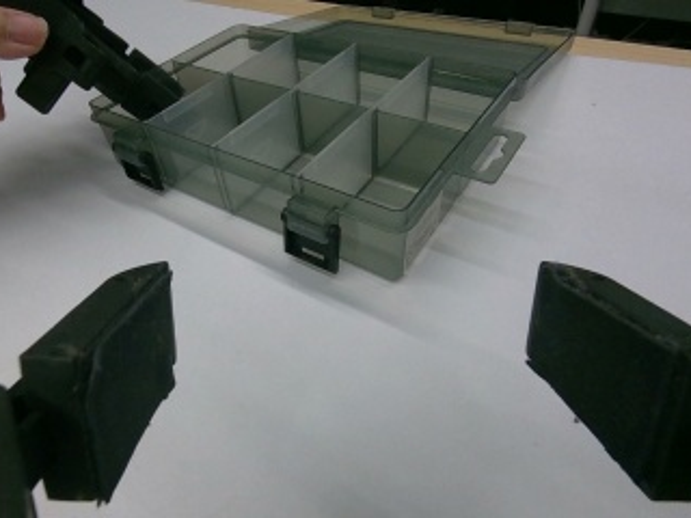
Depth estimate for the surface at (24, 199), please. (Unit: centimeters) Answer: 25.8 centimeters
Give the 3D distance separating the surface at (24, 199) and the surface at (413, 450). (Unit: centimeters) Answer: 25.2 centimeters
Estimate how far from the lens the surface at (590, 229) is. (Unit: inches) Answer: 8.8 inches
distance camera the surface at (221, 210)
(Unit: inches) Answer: 9.6 inches
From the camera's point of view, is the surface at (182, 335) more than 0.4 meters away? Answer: No
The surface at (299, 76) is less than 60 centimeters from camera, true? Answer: Yes
